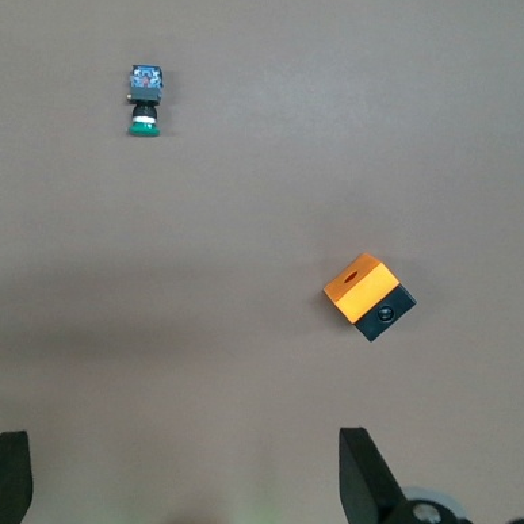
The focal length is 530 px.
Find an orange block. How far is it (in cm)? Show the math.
Pixel: (366, 282)
Edges: (337, 307), (385, 265)
Size in the image = √((385 - 337)² + (307 - 265)²) = 64 px
Actual size ≈ 7.2 cm
Depth = focal length · actual size / size in the image = 530 · 7.2 / 64 = 59.6 cm
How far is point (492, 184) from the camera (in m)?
0.65
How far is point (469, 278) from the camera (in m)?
0.67
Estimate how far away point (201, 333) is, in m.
0.69
